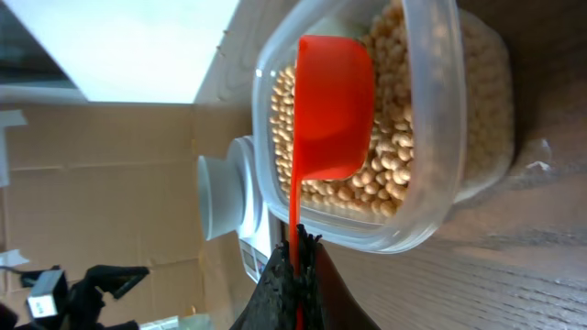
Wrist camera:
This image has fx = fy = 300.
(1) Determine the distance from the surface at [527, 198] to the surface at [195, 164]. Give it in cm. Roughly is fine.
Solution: ~115 cm
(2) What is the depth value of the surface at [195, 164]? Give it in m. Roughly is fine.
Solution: ~1.17 m
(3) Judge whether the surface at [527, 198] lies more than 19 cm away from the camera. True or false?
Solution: false
